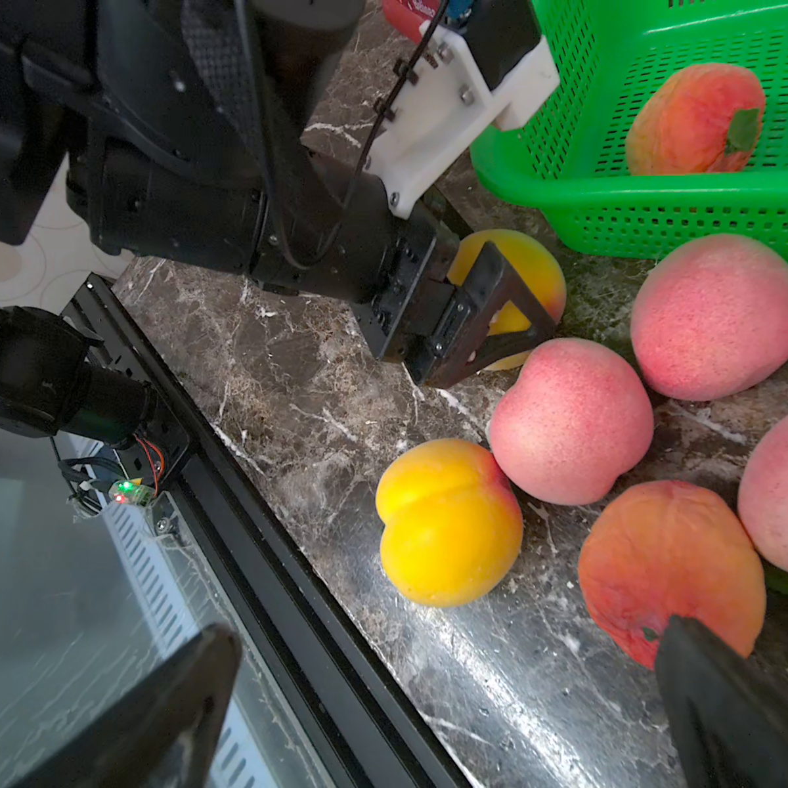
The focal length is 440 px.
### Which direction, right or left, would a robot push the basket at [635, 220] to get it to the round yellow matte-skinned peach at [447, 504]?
left

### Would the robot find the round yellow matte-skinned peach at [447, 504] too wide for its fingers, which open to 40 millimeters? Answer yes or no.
yes

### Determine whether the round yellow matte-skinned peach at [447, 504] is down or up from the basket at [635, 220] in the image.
down

